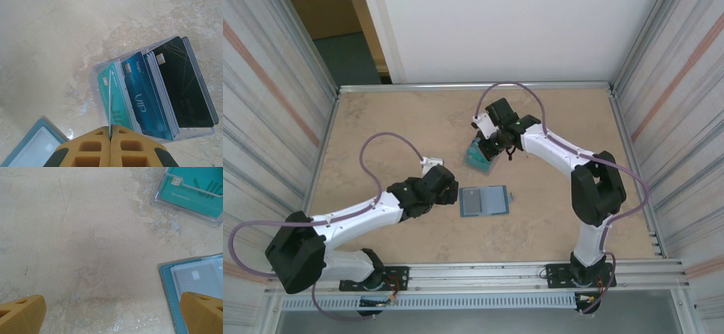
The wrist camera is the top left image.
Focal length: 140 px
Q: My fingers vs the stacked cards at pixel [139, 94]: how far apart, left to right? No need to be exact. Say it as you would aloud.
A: three centimetres right
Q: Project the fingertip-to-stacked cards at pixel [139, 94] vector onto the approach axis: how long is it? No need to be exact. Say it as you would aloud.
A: six centimetres
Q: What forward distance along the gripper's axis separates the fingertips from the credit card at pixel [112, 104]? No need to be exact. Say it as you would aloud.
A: seven centimetres
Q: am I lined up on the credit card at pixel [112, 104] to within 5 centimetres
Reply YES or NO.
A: YES
